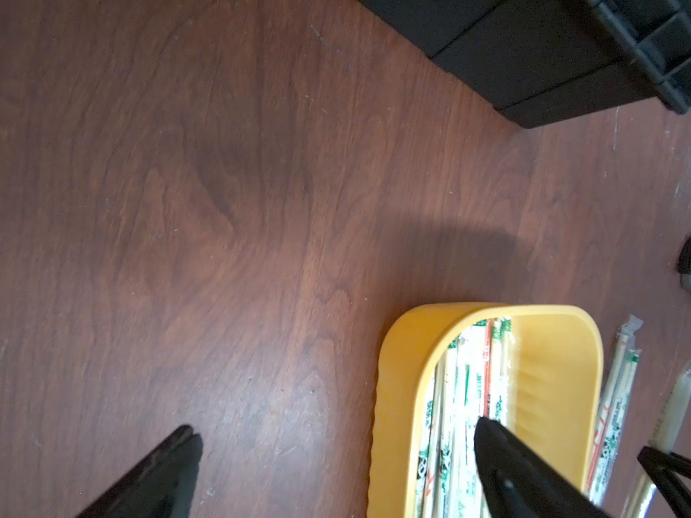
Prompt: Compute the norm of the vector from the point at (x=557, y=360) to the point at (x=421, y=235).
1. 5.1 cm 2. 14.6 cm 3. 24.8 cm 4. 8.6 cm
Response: 2

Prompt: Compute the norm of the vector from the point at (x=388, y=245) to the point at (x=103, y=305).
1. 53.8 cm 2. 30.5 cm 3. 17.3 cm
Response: 3

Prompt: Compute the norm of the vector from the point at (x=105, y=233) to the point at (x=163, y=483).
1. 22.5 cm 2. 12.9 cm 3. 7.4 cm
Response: 2

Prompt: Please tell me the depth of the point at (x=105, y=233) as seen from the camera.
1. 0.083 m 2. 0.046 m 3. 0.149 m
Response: 3

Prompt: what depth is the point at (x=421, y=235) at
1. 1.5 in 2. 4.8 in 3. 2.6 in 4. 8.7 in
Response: 4

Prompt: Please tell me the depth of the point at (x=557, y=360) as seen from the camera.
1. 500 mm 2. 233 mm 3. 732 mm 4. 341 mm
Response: 2

